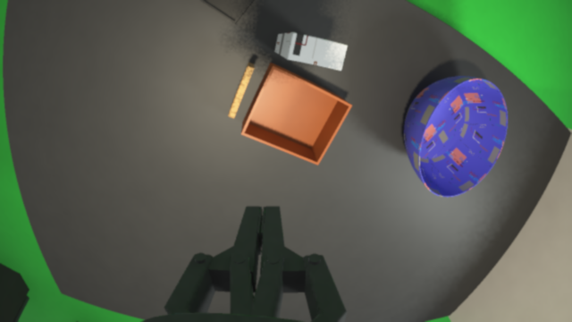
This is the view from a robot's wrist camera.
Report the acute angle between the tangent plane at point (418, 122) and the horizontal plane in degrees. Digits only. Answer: 83
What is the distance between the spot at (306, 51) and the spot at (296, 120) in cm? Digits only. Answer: 17.9
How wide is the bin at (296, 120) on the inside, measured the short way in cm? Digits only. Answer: 9.5
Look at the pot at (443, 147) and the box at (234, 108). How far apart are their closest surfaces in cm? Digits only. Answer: 24.3
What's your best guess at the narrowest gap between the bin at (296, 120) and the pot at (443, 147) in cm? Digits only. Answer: 10.4
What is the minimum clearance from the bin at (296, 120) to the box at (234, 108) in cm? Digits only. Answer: 1.7
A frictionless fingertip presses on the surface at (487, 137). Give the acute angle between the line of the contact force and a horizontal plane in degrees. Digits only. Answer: 13
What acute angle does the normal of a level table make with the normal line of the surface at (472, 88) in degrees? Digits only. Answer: 68
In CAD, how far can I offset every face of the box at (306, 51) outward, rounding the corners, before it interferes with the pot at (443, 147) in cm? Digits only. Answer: 16.5
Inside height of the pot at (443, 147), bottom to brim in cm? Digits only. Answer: 9.3
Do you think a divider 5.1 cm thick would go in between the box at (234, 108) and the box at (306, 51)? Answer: No.
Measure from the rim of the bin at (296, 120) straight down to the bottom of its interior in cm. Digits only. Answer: 4.8
